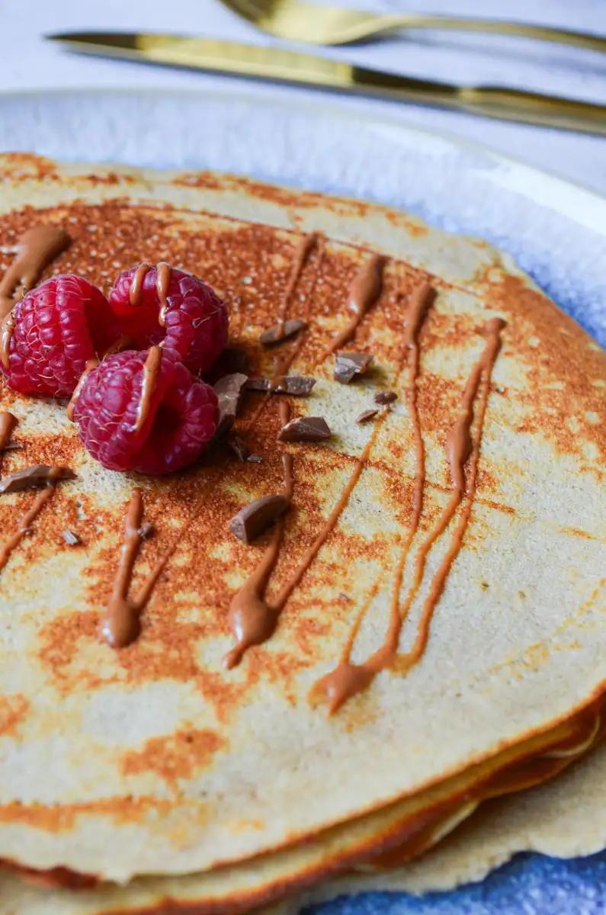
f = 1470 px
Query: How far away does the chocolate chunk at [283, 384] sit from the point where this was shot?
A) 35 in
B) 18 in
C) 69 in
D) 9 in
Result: D
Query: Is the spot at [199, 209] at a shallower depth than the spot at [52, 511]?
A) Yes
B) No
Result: B
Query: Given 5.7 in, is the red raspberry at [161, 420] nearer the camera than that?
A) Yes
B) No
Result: B
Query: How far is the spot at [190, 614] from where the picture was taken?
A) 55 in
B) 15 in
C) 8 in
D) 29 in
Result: C
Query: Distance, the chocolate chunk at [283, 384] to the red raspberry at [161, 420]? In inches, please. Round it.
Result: 1 in
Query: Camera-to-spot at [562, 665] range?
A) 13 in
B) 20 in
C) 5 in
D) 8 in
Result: D
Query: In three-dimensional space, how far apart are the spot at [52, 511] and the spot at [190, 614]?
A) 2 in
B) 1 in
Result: B
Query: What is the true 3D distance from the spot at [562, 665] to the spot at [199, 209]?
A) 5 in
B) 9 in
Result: A
